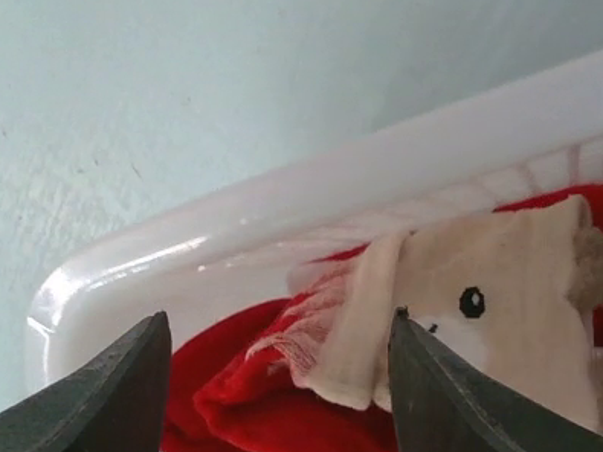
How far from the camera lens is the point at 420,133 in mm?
127

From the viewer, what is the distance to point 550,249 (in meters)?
0.157

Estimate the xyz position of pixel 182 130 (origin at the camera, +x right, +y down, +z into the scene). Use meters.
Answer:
(-0.046, -0.036, 0.254)

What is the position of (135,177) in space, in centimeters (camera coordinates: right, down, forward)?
(-6.7, -1.9, 26.5)

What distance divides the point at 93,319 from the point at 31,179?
14.2cm

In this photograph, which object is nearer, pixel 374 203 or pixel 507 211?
pixel 374 203

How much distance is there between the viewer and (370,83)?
8.99 inches

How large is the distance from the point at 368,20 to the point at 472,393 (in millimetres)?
158

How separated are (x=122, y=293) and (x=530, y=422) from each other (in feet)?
0.352

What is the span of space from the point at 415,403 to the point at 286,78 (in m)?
0.150

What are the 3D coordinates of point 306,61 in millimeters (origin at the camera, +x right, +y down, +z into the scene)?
(1, -57, 234)

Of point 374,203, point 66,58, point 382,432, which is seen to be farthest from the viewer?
point 66,58

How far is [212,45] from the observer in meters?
0.243

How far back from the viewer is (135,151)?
26.2cm

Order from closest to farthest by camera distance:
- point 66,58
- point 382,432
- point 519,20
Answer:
point 382,432
point 519,20
point 66,58

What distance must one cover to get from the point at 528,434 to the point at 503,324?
7.8cm

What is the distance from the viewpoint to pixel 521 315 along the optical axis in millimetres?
157

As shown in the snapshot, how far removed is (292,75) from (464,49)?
0.059 metres

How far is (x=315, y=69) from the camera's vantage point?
234 millimetres

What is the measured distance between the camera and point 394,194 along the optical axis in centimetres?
13.3

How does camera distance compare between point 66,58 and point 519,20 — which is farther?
point 66,58

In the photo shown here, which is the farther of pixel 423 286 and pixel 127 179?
pixel 127 179

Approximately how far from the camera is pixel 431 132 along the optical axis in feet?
0.413
